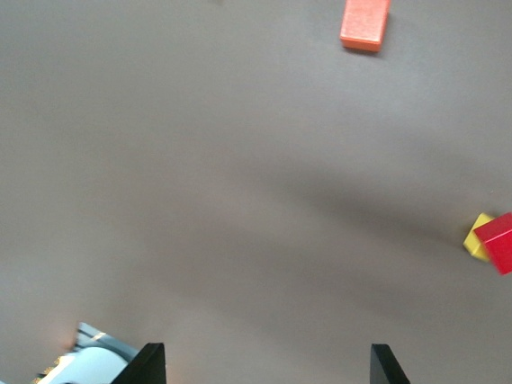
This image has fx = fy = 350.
<question>What forward advance puts the fingertips level with the red block at <507, 237>? Round it.</question>
<answer>0.23 m</answer>
<question>Tell me the sideways offset of the red block at <507, 237> relative to the end effector. Round it.</question>
<answer>right: 0.25 m</answer>
<question>Please report the up or down distance, in the wrist camera image, between the gripper's pointing line and the red block at <507, 237>. Round it.</question>
<answer>up: 0.02 m</answer>
